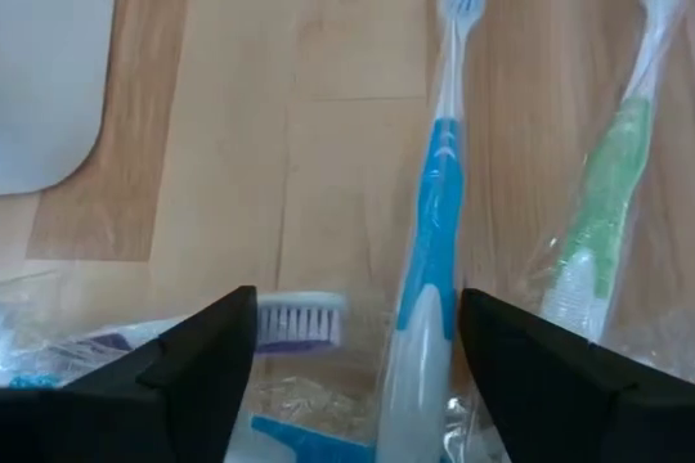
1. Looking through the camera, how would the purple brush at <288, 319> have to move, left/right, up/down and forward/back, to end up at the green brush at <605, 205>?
right by 8.9 cm, up by 3.2 cm and back by 0.3 cm
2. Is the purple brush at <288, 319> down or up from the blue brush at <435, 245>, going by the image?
down
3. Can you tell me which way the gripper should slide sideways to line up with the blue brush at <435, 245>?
right
